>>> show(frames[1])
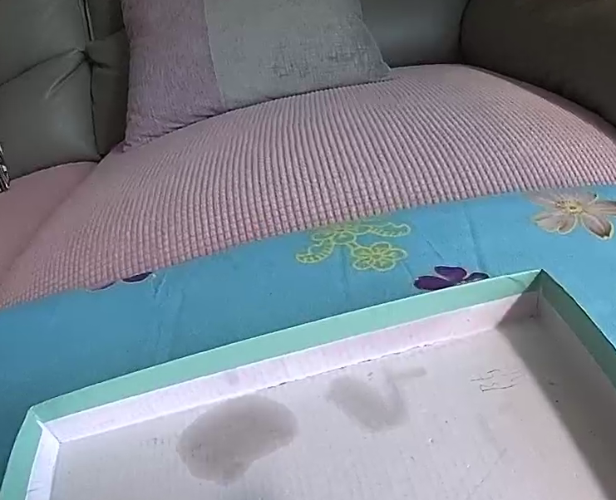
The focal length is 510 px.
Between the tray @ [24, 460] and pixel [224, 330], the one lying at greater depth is pixel [224, 330].
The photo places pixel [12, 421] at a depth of 28 centimeters.
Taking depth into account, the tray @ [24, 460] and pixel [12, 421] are 8 centimeters apart.
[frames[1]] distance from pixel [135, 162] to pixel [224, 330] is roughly 42 centimeters
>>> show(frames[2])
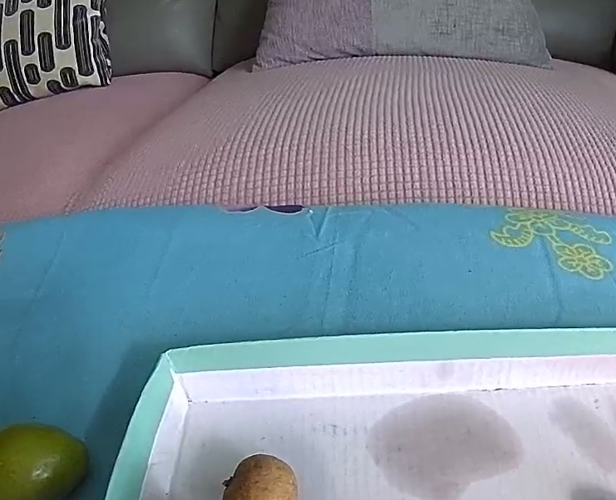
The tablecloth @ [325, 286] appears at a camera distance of 27 centimeters.
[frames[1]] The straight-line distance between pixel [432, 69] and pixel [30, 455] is 74 centimeters.
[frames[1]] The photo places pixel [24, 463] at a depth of 21 centimeters.
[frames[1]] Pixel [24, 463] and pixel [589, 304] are 32 centimeters apart.
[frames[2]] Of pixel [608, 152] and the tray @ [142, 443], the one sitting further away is pixel [608, 152].
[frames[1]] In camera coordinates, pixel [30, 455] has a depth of 22 centimeters.
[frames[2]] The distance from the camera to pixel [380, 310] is 25 centimeters.
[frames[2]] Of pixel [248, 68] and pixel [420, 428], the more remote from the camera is pixel [248, 68].
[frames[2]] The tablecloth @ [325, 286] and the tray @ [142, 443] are 13 centimeters apart.
